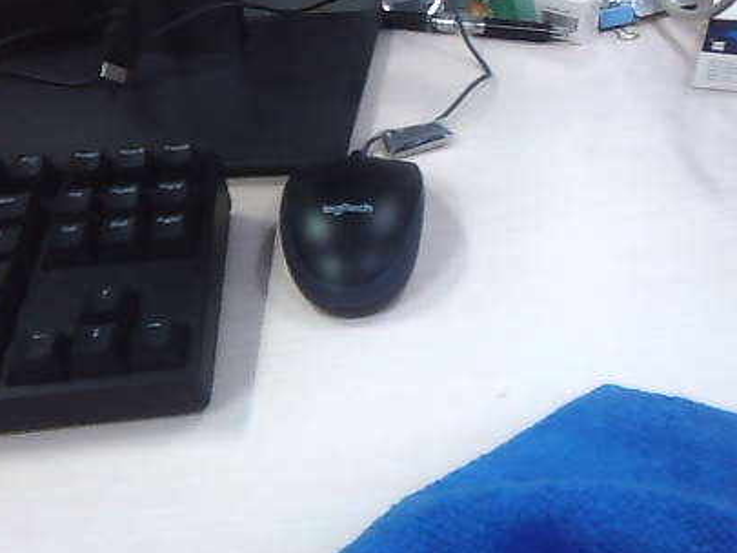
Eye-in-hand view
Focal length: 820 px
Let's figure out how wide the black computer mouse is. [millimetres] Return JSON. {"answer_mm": 57}
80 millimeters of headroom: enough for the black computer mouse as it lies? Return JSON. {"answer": true}
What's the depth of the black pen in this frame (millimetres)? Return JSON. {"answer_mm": 582}
